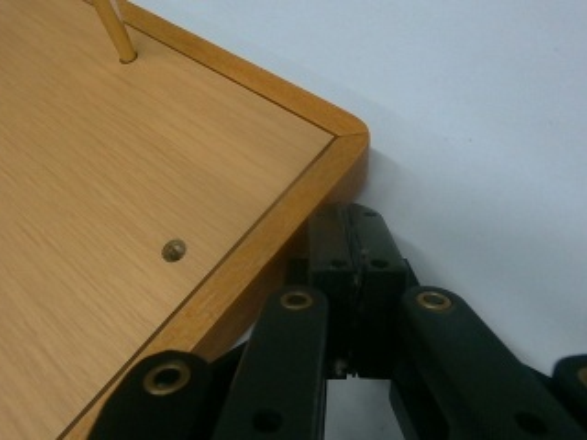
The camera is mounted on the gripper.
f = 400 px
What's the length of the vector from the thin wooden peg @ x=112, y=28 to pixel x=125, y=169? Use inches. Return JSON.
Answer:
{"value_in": 1.9}
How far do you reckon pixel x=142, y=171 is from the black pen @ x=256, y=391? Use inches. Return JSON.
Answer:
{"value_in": null}
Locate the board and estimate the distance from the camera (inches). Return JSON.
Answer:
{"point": [81, 228], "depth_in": 4.1}
